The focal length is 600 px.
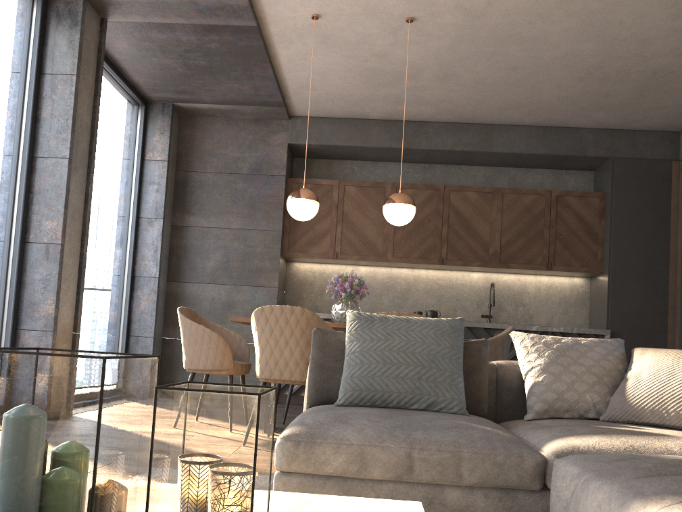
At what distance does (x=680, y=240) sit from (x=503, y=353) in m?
3.30

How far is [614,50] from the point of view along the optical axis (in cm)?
484

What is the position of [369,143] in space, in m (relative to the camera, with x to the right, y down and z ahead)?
(0.30, -1.19, 6.47)

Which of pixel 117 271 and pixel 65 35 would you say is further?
pixel 117 271

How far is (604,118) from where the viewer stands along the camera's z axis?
20.1ft

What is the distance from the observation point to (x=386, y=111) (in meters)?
6.30

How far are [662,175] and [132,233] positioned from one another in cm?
543

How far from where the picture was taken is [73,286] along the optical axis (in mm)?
4360

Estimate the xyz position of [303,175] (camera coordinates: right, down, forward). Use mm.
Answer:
(-434, -915, 6954)

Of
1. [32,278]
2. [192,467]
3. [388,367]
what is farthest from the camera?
[32,278]

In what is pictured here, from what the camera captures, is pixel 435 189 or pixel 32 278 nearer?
pixel 32 278

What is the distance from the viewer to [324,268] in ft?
22.2

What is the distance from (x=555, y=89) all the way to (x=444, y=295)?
2361 mm

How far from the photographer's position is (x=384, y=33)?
15.8 ft

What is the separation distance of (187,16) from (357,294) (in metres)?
2.44

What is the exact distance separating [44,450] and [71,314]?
396cm

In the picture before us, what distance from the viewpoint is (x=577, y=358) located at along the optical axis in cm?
250

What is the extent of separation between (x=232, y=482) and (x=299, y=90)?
18.0ft

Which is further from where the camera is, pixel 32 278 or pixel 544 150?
pixel 544 150

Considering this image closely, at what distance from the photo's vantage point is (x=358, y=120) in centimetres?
652

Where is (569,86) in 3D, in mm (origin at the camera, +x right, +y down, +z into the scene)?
(2034, -1502, 5484)

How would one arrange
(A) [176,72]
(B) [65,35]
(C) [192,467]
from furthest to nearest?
(A) [176,72]
(B) [65,35]
(C) [192,467]

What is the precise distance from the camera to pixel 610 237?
620 cm
